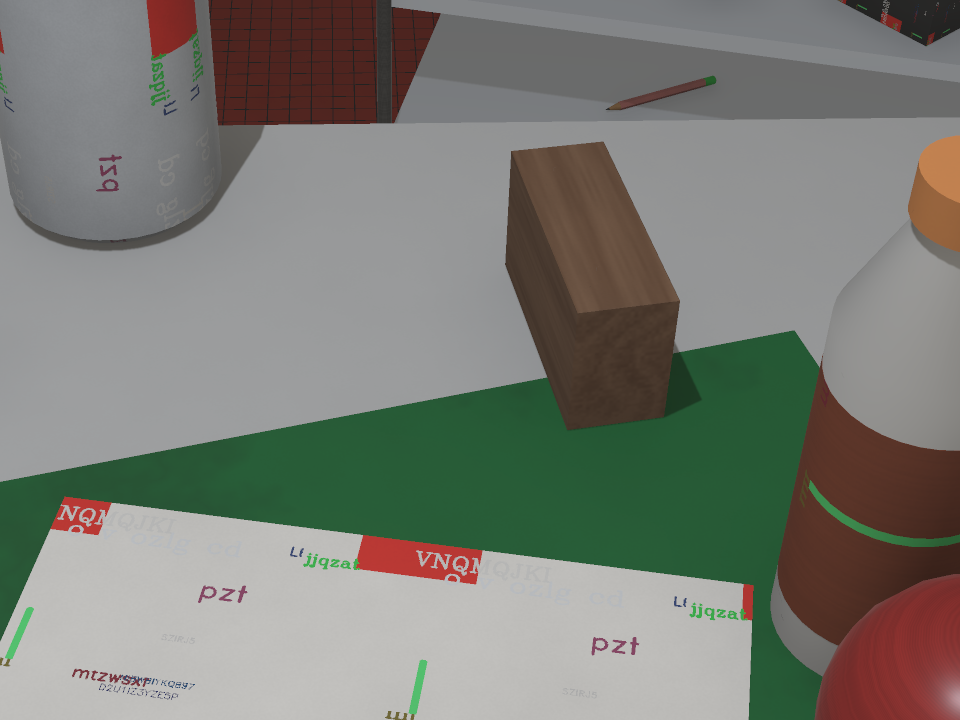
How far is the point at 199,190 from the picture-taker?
63.6 centimetres

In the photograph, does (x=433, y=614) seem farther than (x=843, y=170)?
No

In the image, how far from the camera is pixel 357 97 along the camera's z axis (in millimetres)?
1970

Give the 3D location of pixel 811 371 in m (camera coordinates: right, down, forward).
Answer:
(0.112, 0.004, 0.594)

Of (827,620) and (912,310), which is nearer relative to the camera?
(912,310)

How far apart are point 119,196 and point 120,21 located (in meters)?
0.069

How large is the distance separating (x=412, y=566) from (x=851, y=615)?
0.129 metres

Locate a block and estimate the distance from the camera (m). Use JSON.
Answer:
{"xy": [589, 285], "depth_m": 0.545}

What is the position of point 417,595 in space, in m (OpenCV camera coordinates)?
(-0.018, 0.069, 0.515)

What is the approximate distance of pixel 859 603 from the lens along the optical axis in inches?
18.62

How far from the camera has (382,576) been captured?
520mm

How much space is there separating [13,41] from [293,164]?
12.9 cm

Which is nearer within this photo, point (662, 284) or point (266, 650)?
point (266, 650)

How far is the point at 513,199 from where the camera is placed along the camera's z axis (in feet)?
1.983

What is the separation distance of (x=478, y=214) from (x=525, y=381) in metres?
0.093

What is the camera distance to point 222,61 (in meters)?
2.016

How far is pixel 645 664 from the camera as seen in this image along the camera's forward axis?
0.498 meters

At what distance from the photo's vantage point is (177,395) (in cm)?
57.6
